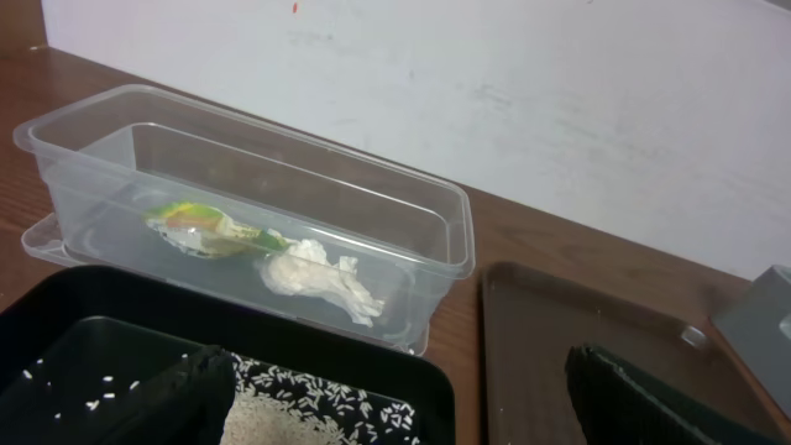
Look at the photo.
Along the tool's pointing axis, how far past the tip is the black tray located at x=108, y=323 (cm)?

14.3cm in the pointing direction.

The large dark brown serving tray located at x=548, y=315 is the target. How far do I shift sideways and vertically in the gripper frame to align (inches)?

Move the gripper 6.2in right and 8.0in down.

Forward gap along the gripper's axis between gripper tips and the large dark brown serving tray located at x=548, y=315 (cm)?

I'd say 26.7cm.

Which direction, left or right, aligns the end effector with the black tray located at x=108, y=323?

That's left.

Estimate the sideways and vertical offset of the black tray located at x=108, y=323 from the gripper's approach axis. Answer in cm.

Go 19.9cm left and 10.9cm down.

